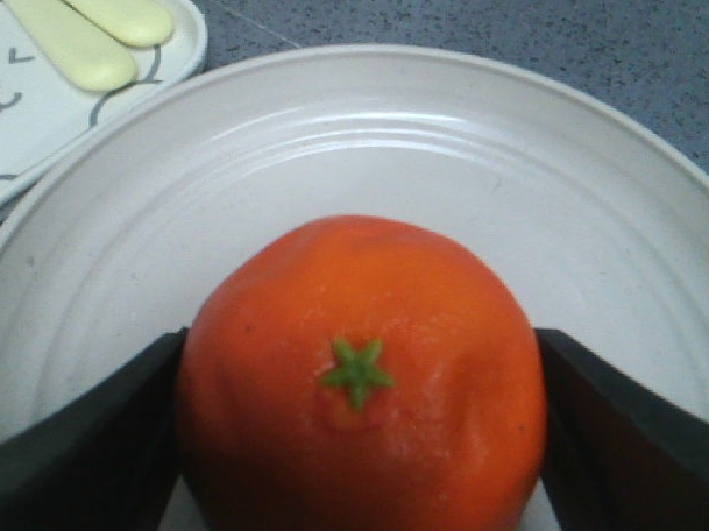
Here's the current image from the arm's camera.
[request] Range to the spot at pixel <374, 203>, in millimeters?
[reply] 164 mm
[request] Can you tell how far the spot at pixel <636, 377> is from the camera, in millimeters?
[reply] 146 mm
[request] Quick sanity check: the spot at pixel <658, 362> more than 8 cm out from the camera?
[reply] yes
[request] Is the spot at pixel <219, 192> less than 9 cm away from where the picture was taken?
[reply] no
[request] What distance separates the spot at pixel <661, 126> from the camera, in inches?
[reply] 7.9 in
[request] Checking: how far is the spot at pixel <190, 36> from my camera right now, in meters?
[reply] 0.187 m
